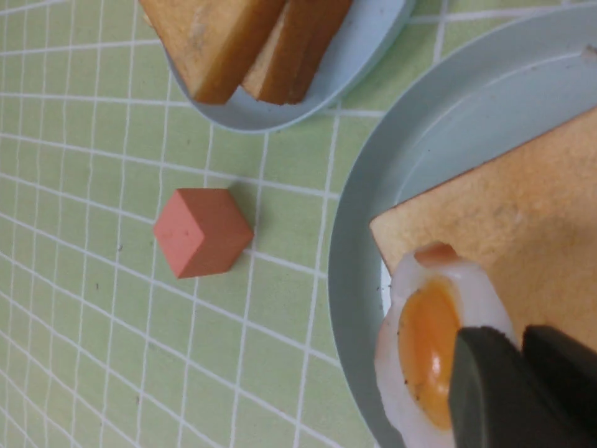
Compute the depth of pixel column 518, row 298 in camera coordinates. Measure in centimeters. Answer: About 17.5 centimeters.
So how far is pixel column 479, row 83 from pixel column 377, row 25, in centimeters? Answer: Straight line: 5.3 centimeters.
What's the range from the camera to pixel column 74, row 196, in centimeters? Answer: It's roughly 47.1 centimeters from the lens.
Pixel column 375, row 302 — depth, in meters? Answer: Approximately 0.252 meters.
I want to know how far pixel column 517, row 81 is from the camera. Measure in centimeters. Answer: Roughly 21.3 centimeters from the viewpoint.
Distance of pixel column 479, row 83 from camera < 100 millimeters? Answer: No.
